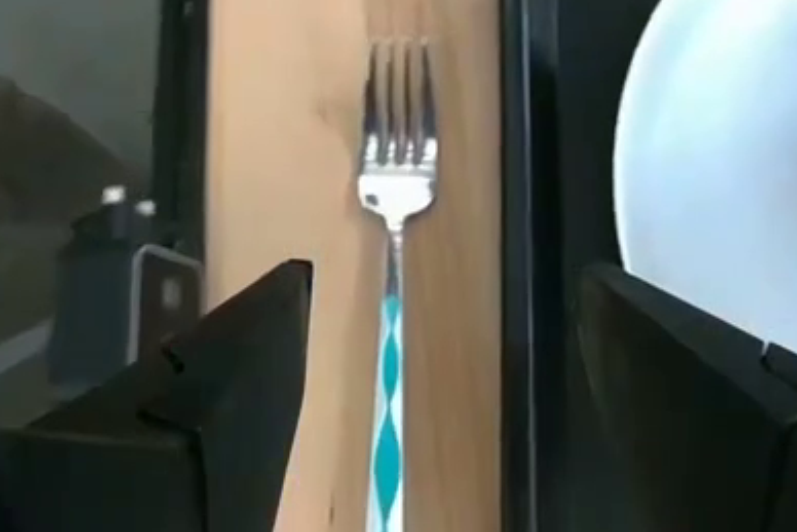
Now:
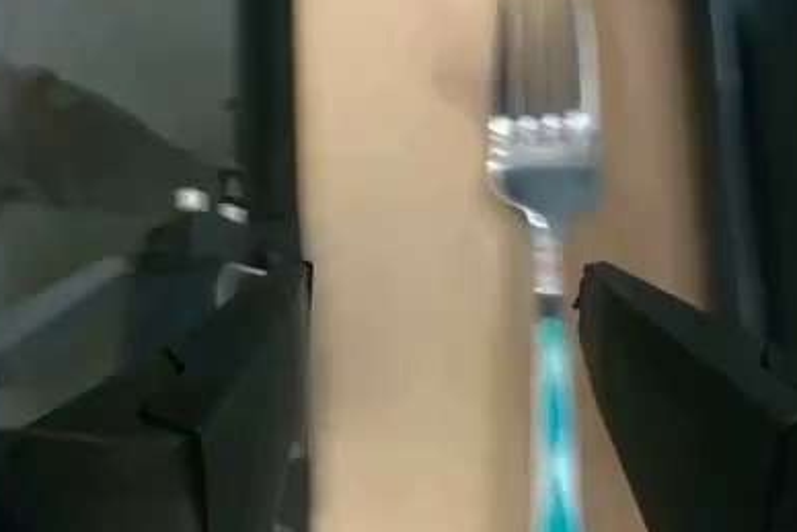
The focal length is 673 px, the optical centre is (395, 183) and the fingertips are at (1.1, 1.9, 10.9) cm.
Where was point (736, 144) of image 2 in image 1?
[533, 168]
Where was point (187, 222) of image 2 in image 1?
[108, 213]
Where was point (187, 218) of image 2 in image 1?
[108, 209]
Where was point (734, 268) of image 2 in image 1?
[525, 262]
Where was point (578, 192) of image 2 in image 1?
[420, 200]
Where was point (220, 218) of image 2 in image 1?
[135, 210]
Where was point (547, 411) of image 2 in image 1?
[388, 369]
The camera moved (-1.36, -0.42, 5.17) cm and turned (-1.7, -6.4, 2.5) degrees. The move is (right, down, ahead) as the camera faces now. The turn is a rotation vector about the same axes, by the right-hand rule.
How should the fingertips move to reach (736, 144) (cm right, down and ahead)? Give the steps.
Same point in image 1: (533, 168)
Lens distortion: small
With the camera's turn undone = (533, 168) rotated by (1.7, 6.4, -2.5) degrees = (612, 139)
Parallax in x = 612 - 736 = -124 px
Pixels from centre = 612 - 395 = 217 px
Depth = (focal length * move right - pixels from centre * move ahead) / parallax = (673 * (-1.36) - 217 * 5.17) / (-124) = (-915.28 - 1121.89) / (-124) = -2037.17 / (-124) = 16.4 cm
Right of the camera = (x - centre x) * depth / focal length = (736 - 395) * 16.4 / 673 = 8.3 cm
Down from the camera = (y - centre y) * depth / focal length = (144 - 183) * 16.4 / 673 = -1.0 cm
From the fingertips = (right, down, depth) - fingertips = (8.3, -1.0, 16.4) - (1.1, 1.9, 10.9) = (7.2, -2.9, 5.5) cm
If I closed now, would that point be between the fingertips? no
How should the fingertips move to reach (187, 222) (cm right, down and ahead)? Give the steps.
Same point in image 1: (108, 213)
Lens distortion: small, but the parallax is too slight for a reliable depth
Estimated depth ≈ 15.6 cm
Right of the camera = (x - centre x) * depth / focal length = (187 - 395) * 15.6 / 673 = -4.8 cm
Down from the camera = (y - centre y) * depth / focal length = (222 - 183) * 15.6 / 673 = 0.9 cm
From the fingertips = (right, down, depth) - fingertips = (-4.8, 0.9, 15.6) - (1.1, 1.9, 10.9) = (-5.9, -1.0, 4.7) cm
If I closed now, would that point be between the fingertips? no
